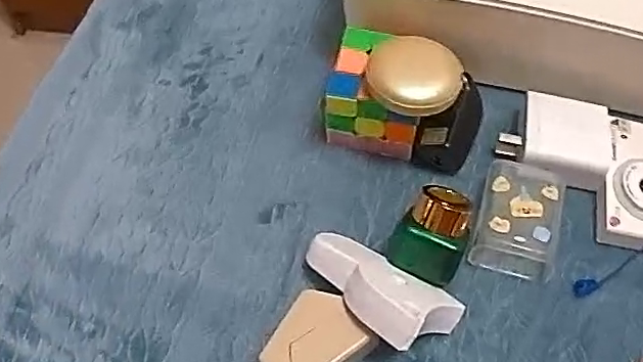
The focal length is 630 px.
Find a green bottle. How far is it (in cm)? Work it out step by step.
Position in the image: (432, 236)
Endpoints: (402, 216), (466, 248)
Size in the image = sqrt((466 - 402)^2 + (248 - 216)^2) = 72 px
Real size: about 3.8 cm
Distance = focal length * real size / size in the image = 630 * 3.8 / 72 = 33.2 cm
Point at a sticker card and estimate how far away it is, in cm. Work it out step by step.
Position in the image: (514, 221)
Endpoints: (505, 273), (531, 172)
Size in the image = sqrt((531 - 505)^2 + (273 - 172)^2) = 104 px
Real size: about 6.1 cm
Distance = focal length * real size / size in the image = 630 * 6.1 / 104 = 37.0 cm
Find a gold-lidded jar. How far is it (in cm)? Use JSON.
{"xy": [417, 78], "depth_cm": 33.5}
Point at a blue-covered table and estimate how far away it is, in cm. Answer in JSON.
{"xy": [162, 165], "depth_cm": 38.5}
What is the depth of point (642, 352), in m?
0.34
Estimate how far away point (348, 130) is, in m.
0.38
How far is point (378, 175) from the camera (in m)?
0.39
